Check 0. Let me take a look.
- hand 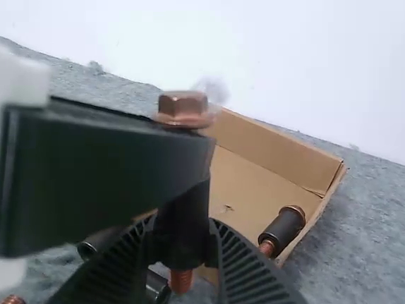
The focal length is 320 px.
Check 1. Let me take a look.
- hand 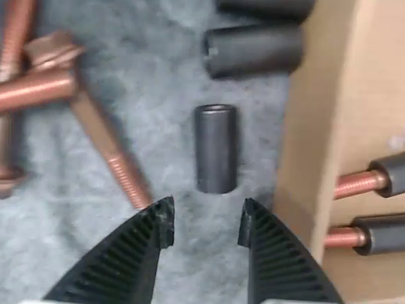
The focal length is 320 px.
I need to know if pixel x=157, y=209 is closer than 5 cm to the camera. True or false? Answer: false
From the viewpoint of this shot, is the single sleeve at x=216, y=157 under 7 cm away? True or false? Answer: false
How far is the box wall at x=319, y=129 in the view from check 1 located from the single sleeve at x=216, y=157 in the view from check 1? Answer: 4.2 cm
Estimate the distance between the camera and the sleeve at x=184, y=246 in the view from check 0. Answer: 11.4 cm
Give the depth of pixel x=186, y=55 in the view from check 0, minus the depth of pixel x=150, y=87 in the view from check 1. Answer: 30.9 cm
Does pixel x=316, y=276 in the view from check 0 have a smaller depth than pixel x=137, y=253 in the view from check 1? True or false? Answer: false
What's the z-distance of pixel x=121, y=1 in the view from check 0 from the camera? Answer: 44.9 cm
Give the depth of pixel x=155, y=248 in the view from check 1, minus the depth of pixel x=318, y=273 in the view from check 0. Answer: -10.5 cm
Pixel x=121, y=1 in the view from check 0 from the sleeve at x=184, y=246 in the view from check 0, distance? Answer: 42.8 cm
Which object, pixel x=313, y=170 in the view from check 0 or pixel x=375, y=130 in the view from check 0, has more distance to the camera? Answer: pixel x=375, y=130 in the view from check 0
